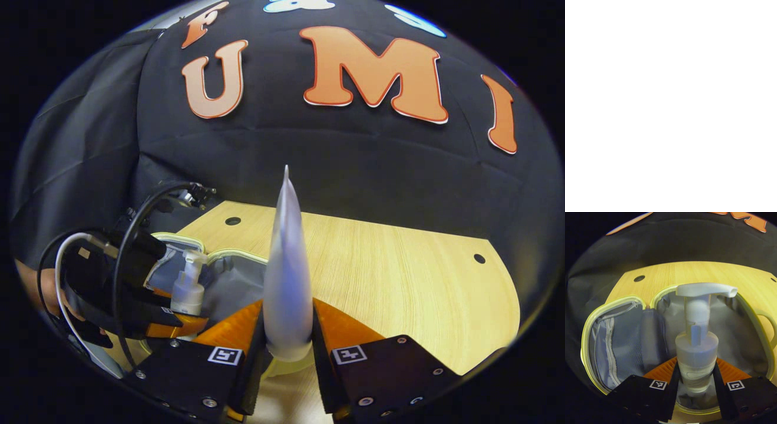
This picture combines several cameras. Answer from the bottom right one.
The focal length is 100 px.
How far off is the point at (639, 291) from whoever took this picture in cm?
31.1
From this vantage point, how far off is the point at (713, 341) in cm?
8.2
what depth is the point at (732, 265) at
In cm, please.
39.5
